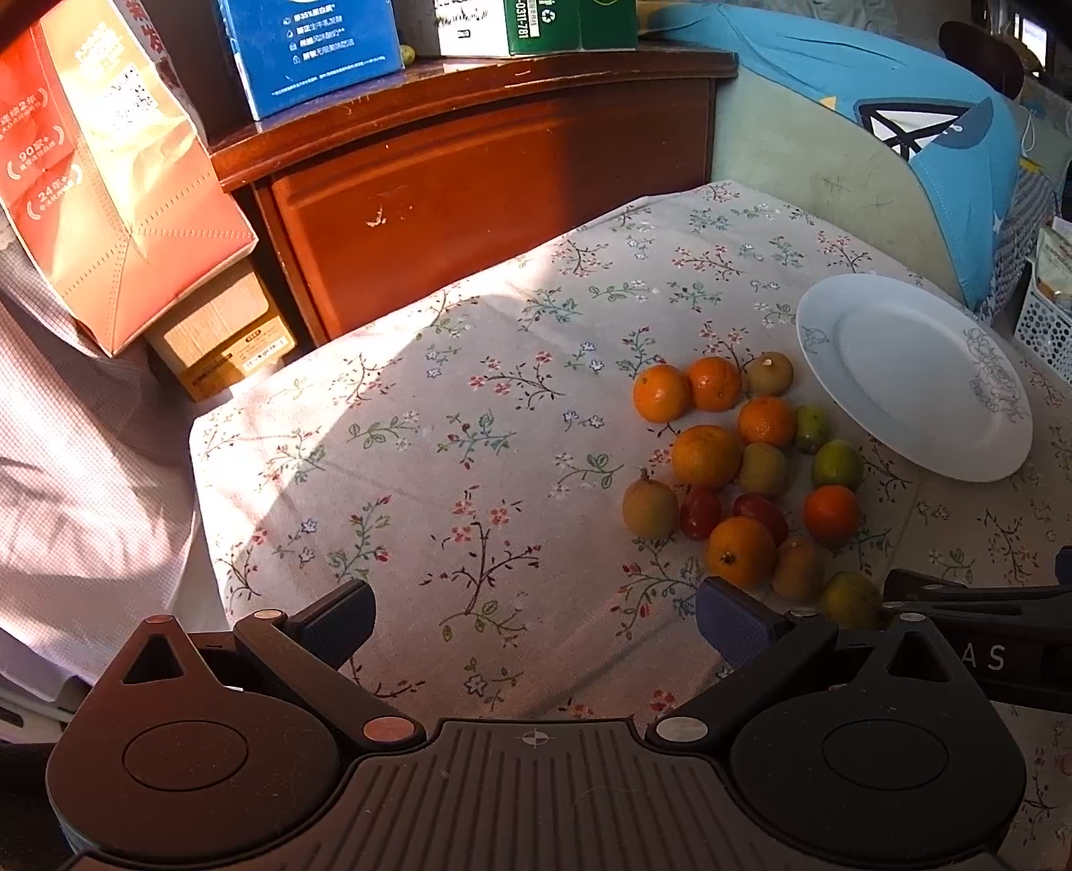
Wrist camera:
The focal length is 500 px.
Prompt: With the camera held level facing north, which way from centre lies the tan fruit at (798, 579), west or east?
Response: East.

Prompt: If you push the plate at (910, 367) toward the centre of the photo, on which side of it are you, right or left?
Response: Right.

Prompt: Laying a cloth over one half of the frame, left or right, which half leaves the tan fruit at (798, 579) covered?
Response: Right.

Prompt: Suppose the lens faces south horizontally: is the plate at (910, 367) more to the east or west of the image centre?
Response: West.

